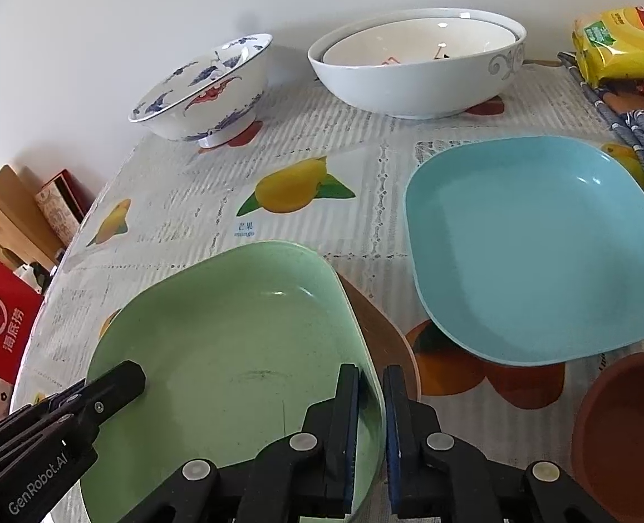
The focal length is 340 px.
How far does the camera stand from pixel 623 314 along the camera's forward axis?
0.388 ft

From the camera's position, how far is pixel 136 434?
14.4cm

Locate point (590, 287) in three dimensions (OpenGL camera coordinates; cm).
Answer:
(13.6, -1.1, -13.6)

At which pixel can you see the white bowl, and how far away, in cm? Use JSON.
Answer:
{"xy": [417, 87], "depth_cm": 21.3}

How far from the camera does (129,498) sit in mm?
115

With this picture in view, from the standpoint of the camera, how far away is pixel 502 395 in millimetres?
128

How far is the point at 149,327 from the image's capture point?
178 mm

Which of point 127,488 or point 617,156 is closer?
point 127,488

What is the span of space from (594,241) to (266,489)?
19.6 cm

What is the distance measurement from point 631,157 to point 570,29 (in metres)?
0.24

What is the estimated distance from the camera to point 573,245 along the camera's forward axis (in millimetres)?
152

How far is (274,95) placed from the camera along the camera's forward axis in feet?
1.32

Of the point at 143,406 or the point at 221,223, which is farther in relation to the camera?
the point at 221,223

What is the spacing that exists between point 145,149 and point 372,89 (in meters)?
0.38

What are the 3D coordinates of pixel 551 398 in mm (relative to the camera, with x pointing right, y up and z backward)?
(101, -60, -118)

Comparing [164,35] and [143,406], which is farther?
[164,35]

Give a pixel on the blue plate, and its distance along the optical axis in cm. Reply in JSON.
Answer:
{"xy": [539, 253], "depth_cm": 15.8}

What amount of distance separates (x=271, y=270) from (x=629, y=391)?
0.18 meters

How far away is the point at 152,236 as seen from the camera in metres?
0.29
